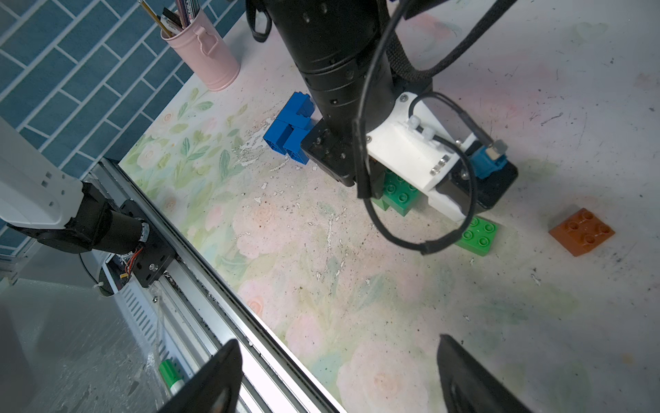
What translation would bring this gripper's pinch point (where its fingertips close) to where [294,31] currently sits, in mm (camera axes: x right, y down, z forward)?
(-21, -140, 28)

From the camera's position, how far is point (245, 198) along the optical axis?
0.394 m

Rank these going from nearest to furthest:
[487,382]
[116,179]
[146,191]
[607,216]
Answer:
[487,382] → [607,216] → [146,191] → [116,179]

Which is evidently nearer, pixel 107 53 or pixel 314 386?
pixel 314 386

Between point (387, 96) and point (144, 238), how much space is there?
0.466 metres

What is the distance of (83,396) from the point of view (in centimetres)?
35.7

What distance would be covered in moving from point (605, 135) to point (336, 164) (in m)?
0.314

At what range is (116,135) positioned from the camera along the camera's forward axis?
0.577 meters

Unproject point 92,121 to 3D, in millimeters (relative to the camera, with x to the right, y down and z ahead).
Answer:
(-555, -197, 535)

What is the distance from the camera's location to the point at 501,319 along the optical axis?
0.233m

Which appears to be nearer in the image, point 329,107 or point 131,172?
point 329,107

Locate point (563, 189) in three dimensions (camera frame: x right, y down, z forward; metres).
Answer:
(0.252, -0.024, 0.254)

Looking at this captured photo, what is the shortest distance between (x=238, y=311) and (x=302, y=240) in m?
0.130

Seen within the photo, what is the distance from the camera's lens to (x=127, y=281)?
0.412 metres

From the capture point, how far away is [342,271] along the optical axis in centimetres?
30.0

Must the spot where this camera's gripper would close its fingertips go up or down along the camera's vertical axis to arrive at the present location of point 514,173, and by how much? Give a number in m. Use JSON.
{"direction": "up", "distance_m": 0.072}

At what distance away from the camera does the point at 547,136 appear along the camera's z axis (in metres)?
0.278

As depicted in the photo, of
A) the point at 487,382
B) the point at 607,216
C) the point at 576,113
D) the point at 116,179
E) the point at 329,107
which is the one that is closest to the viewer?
the point at 487,382

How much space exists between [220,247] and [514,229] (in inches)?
15.86

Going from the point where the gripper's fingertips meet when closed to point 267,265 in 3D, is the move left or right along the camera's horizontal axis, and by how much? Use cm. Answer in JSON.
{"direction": "left", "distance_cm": 9.6}

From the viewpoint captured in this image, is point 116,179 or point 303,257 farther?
point 116,179

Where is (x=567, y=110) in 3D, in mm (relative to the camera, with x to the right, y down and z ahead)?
(283, -115, 280)

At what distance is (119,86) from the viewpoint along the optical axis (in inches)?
21.26

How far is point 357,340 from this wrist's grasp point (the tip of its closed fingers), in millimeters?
196

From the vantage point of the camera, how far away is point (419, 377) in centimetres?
23.8

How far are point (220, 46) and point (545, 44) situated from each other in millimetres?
561

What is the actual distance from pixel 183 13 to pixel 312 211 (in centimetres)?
43.1
